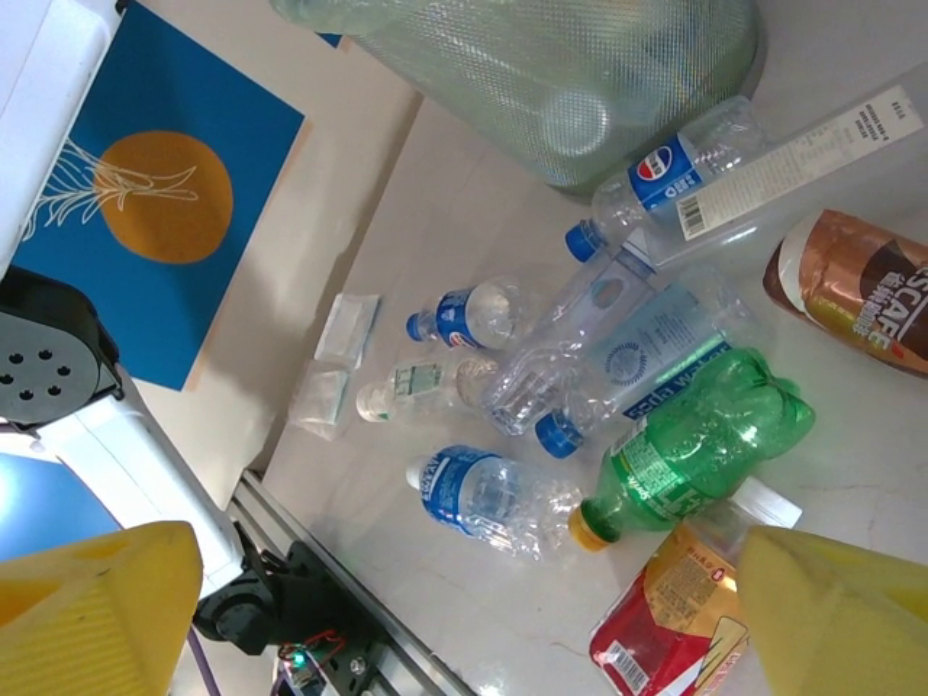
How far back from the lens is the white cap located at (756, 499)?
Estimated at 28.9cm.
Looking at this frame, how far are the fingertips from the green bottle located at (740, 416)?
I'd put it at 25.0cm.
distance left right from fingers to the blue label located at (664, 174)?
Looks like 13.6cm to the right.
Report the blue label located at (664, 174)'s offset above or below the gripper's aim line in the gripper frame.
About 0.3cm up.
How far do the fingertips need to slide left or right to match up with the white cap located at (756, 499)?
Around 14.8cm to the right.
find the forward offset of the blue label located at (664, 174) from the fingertips along the gripper's axis
Approx. 33.6cm.
